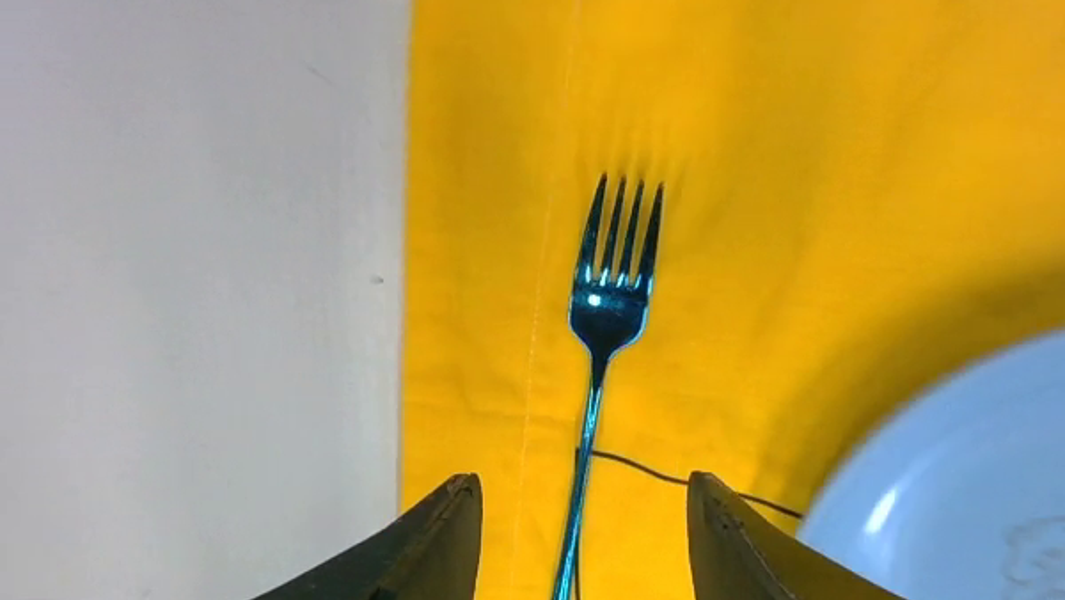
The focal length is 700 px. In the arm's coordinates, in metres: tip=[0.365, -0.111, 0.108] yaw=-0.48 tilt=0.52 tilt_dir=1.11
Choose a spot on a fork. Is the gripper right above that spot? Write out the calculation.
Fork: pixel (609, 299)
Where the gripper would land: (587, 376)
Error right in the picture: about 0.007 m
Error up in the picture: about 0.026 m
Picture right, in the arm's axes = (cos(yaw), sin(yaw)) = (cos(-0.48), sin(-0.48)) = (0.887, -0.462)
Picture up, in the arm's axes = (-sin(yaw), cos(yaw)) = (0.462, 0.887)
Move = error right * picture right + error up * picture up = 0.007 * (0.887, -0.462) + 0.026 * (0.462, 0.887) = (0.018, 0.020) m
Target = tip + move = (0.365, -0.111) + (0.018, 0.020) = (0.383, -0.091) m
Distance to move = sqrt(0.018^2 + 0.020^2) = 0.027 m
Lined up (within 0.02 m)? 0.027 >= 0.02, so no
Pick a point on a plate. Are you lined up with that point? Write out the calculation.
Plate: pixel (984, 506)
Where the gripper would land: (587, 376)
Error right in the picture: about 0.134 m
Error up in the picture: about -0.045 m
Picture right, in the arm's axes = (cos(yaw), sin(yaw)) = (cos(-0.48), sin(-0.48)) = (0.887, -0.462)
Picture up, in the arm's axes = (-sin(yaw), cos(yaw)) = (0.462, 0.887)
Move = error right * picture right + error up * picture up = 0.134 * (0.887, -0.462) + (-0.045) * (0.462, 0.887) = (0.098, -0.102) m
Target = tip + move = (0.365, -0.111) + (0.098, -0.102) = (0.463, -0.213) m
Distance to move = sqrt(0.098^2 + (-0.102)^2) = 0.141 m
Lined up (within 0.02 m)? 0.141 >= 0.02, so no
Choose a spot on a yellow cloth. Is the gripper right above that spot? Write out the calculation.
Yellow cloth: pixel (893, 160)
Where the gripper would land: (587, 376)
Error right in the picture: about 0.087 m
Error up in the picture: about 0.065 m
Picture right, in the arm's axes = (cos(yaw), sin(yaw)) = (cos(-0.48), sin(-0.48)) = (0.887, -0.462)
Picture up, in the arm's axes = (-sin(yaw), cos(yaw)) = (0.462, 0.887)
Move = error right * picture right + error up * picture up = 0.087 * (0.887, -0.462) + 0.065 * (0.462, 0.887) = (0.107, 0.017) m
Target = tip + move = (0.365, -0.111) + (0.107, 0.017) = (0.472, -0.094) m
Distance to move = sqrt(0.107^2 + 0.017^2) = 0.108 m
Lined up (within 0.02 m)? 0.108 >= 0.02, so no
